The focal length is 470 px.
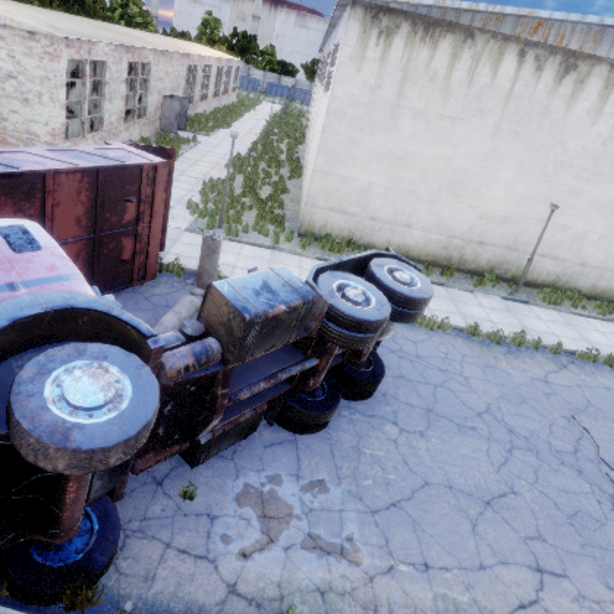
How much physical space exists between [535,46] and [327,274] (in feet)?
40.3

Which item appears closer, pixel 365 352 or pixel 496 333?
pixel 365 352

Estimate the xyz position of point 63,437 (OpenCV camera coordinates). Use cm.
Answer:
(-199, 105, 384)

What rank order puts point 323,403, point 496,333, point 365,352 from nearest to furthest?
point 323,403 < point 365,352 < point 496,333

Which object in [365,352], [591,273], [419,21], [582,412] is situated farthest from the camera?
[591,273]

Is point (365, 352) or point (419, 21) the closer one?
point (365, 352)

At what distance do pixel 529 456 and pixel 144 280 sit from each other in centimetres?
928

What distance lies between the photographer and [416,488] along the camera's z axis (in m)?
8.00

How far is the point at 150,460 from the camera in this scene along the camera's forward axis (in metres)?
6.37

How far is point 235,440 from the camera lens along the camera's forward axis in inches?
305

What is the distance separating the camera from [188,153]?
25.9 metres

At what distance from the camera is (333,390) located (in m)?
8.74

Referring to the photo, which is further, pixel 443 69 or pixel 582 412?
pixel 443 69

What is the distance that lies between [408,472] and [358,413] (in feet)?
4.74

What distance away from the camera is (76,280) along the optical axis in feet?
17.2

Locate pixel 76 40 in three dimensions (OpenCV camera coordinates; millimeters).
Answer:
(-8750, -10132, 16553)

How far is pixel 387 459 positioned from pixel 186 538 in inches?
143

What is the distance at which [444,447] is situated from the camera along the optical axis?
29.7 ft

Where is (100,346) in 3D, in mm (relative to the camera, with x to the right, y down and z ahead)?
(-2105, 387, 4715)

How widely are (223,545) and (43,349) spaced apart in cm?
343

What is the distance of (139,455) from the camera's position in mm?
6202

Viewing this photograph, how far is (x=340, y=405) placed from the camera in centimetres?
939

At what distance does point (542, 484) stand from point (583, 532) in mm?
922
